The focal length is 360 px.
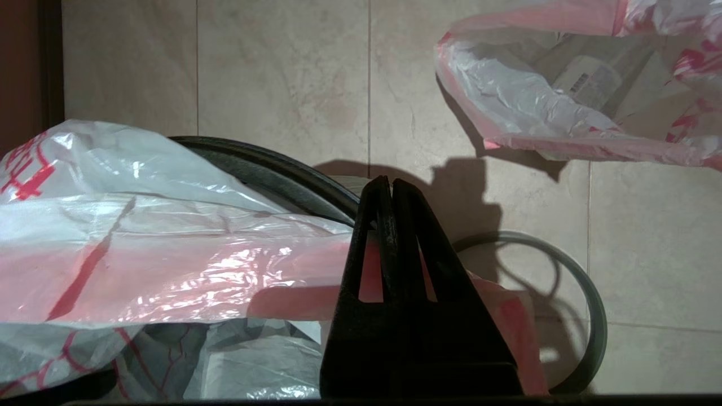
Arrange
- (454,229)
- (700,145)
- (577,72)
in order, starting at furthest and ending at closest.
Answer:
(454,229) > (577,72) > (700,145)

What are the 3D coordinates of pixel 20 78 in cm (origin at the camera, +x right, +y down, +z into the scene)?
(-59.8, -23.2, 63.3)

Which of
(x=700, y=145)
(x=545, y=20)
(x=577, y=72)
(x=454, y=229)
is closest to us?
(x=700, y=145)

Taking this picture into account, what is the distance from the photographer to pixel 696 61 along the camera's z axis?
0.649ft

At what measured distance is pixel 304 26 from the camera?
1.832 ft

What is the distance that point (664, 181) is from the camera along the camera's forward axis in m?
0.457

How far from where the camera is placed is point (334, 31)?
1.797 ft

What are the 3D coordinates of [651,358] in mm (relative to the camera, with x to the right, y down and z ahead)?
(380, 195, 468)

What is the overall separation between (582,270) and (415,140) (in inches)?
11.34

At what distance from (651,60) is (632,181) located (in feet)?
0.488

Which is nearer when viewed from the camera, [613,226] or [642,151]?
[642,151]

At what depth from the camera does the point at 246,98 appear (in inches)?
23.31

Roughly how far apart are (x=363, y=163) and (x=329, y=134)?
7.0 centimetres

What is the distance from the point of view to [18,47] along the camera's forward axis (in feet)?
2.063

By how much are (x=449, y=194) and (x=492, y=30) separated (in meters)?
0.228

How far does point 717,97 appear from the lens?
0.183 m

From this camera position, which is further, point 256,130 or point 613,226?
point 256,130

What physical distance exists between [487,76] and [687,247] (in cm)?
33.7

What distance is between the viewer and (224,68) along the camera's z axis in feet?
1.961

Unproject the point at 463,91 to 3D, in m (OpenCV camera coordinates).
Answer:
(0.122, -0.140, 0.427)

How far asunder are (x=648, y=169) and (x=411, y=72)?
1.111 ft

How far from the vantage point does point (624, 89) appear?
1.367ft
